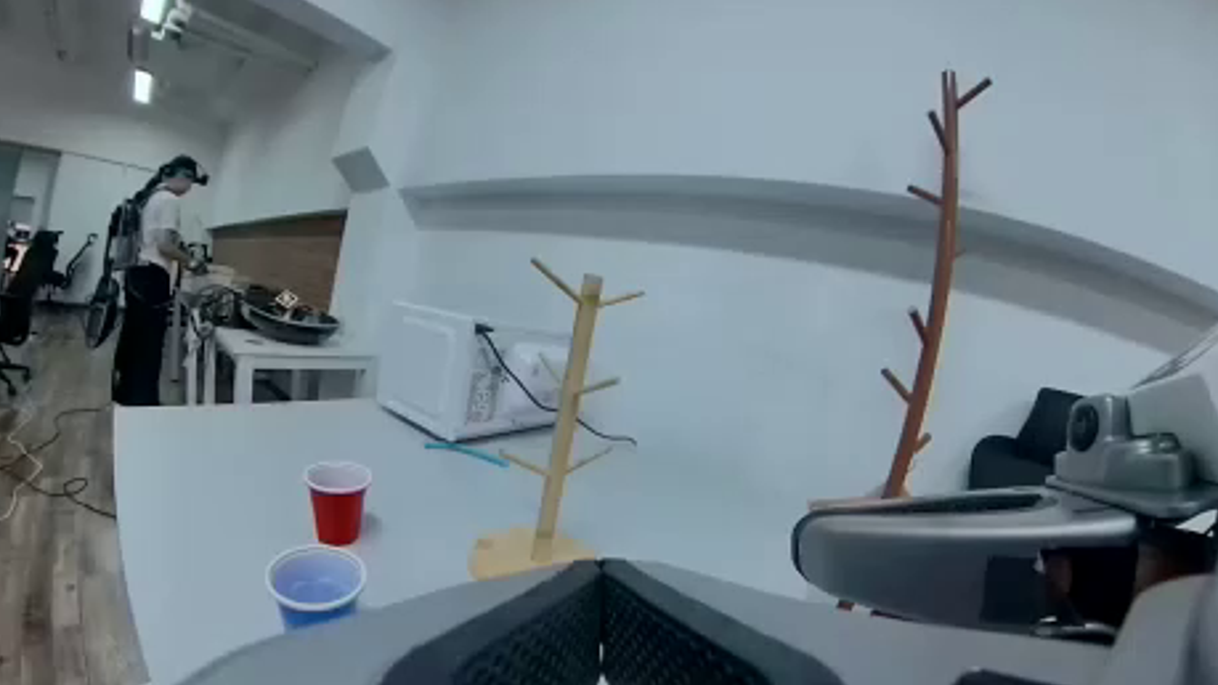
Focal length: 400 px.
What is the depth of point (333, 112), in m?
2.313
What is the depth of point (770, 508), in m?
0.752
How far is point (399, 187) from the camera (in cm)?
166.4
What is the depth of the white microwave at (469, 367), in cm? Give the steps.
Actual size ≈ 23.6 cm
Endpoints: (455, 440), (479, 320)
Apparent size = √((479 − 455)² + (440 − 320)²) = 122 px
Distance = focal length × actual size ÷ apparent size = 400 × 23.6 ÷ 122 = 77.4 cm
